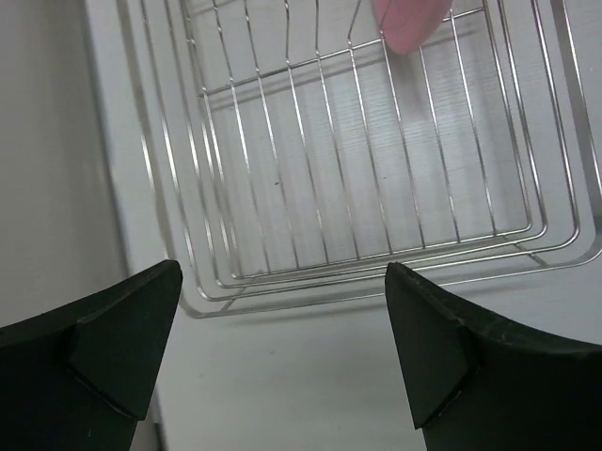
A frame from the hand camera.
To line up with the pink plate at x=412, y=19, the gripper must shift right.
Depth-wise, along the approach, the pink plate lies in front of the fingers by 8.1 in.
